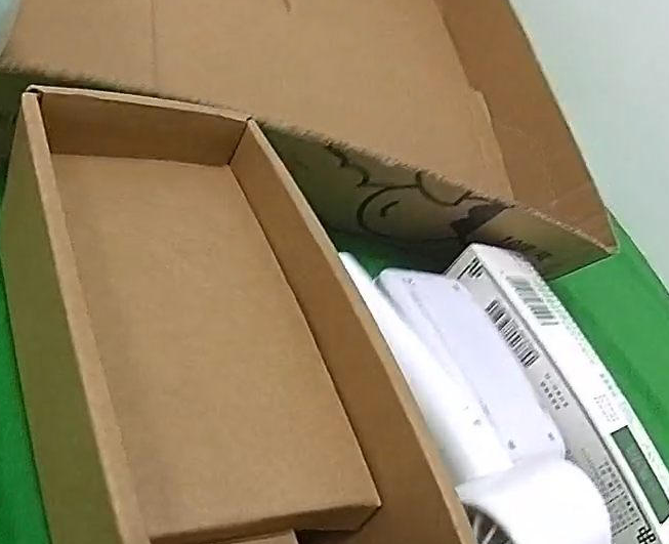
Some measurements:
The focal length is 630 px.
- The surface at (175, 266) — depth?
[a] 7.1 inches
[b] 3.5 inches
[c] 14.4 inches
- [a]
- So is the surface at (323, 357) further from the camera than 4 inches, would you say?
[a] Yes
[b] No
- [a]
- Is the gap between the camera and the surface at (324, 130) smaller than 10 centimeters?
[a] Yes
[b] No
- [b]
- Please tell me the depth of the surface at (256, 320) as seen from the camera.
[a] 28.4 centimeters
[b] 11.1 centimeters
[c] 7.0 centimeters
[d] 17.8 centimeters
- [d]
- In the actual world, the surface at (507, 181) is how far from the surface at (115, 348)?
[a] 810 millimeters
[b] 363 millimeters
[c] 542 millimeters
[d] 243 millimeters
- [b]
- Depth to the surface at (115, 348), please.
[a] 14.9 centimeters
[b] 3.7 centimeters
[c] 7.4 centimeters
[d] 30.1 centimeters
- [a]
